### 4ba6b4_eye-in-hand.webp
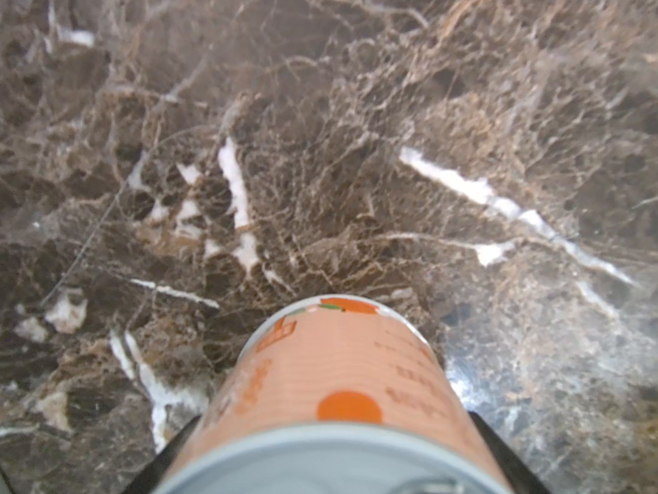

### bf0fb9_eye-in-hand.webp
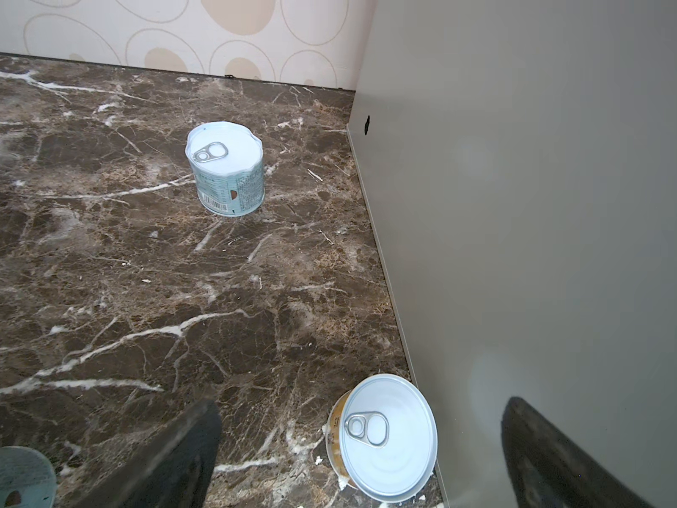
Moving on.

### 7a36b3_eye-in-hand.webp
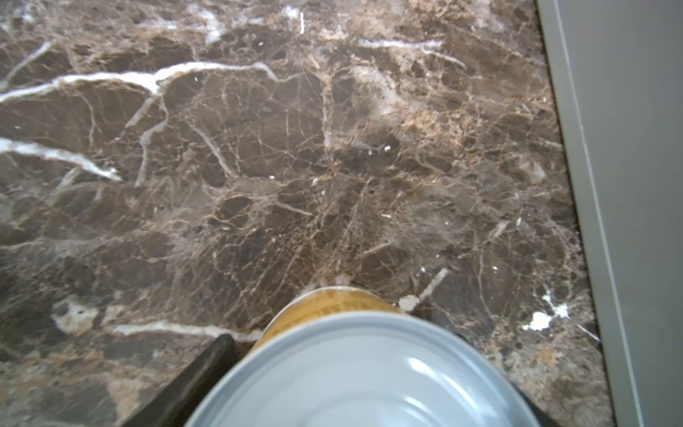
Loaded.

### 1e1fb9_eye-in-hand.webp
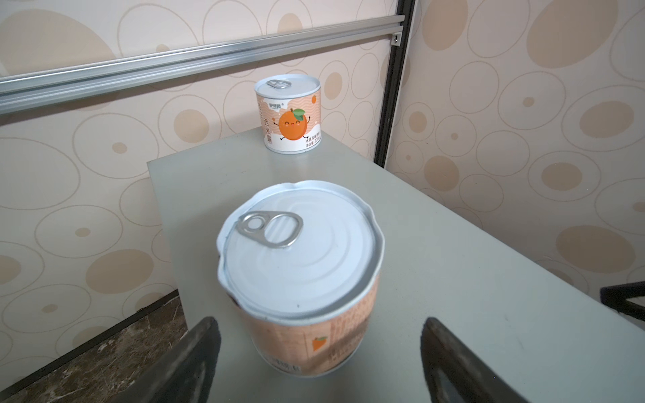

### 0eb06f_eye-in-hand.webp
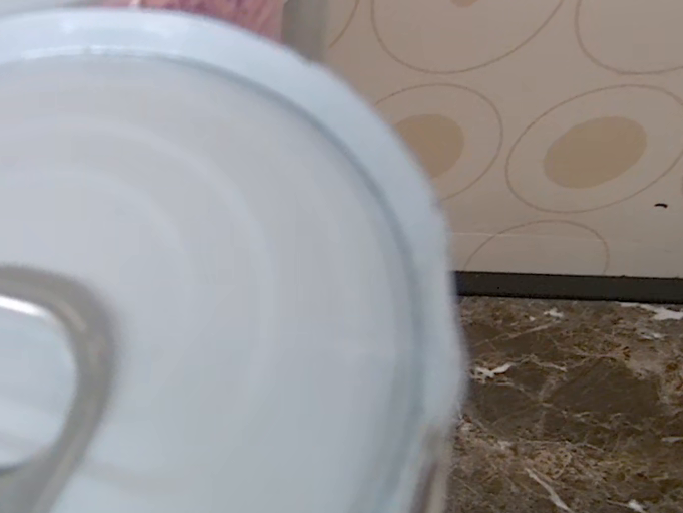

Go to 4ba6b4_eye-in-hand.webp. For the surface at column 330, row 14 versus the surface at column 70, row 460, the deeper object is the surface at column 70, row 460.
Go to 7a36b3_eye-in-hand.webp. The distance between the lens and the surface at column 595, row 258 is 11.4 cm.
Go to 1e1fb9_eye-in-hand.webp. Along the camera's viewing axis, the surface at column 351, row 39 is 48.8 cm out.
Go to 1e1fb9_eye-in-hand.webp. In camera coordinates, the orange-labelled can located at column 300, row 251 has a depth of 9.6 cm.
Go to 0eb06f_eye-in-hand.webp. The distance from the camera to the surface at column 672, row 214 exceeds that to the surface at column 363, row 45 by 12.6 cm.
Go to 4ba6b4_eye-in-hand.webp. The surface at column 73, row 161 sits 10.2 cm from the camera.
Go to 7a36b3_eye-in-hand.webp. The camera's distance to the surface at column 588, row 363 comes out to 11.0 cm.
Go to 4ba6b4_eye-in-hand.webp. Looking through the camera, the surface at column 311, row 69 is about 9.5 cm away.
